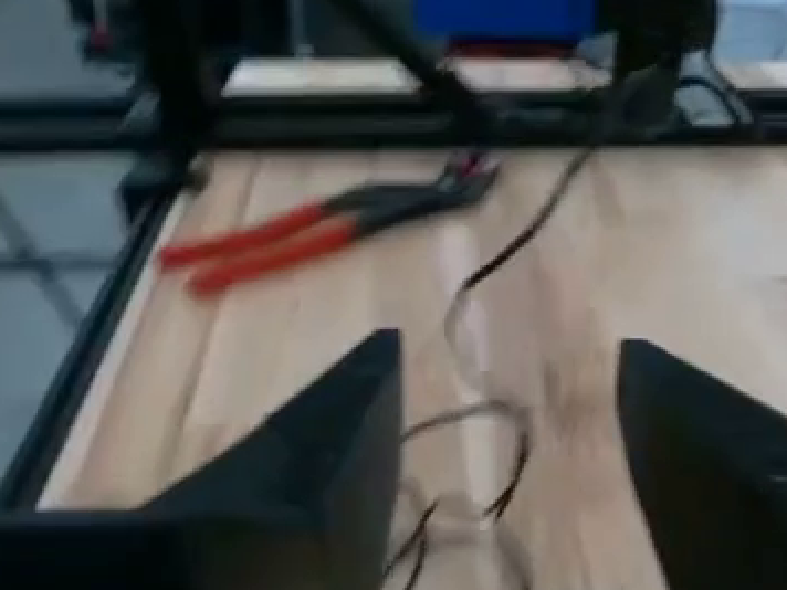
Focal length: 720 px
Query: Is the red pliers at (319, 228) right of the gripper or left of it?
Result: left
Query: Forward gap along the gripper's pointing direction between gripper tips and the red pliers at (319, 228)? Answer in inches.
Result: 13.6
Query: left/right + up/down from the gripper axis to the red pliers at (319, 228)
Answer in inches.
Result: left 3.7 and down 3.9
